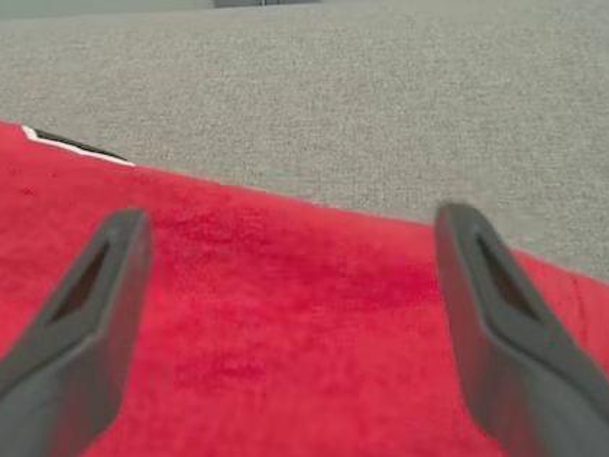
Tell me the distance from the viewpoint to pixel (427, 139). Use cm. Approximately 28.1 centimeters
Tell me the distance from the viewpoint to pixel (252, 126). Use cm. Approximately 29.3 centimeters
Tell me the distance from the viewpoint to pixel (546, 430). Use cm. Approximately 7.7 centimeters
Tell me the distance from the viewpoint to pixel (94, 376). Use cm. Approximately 8.5 centimeters
Tell me the distance from the viewpoint to pixel (191, 451). Use cm. Approximately 18.0 centimeters
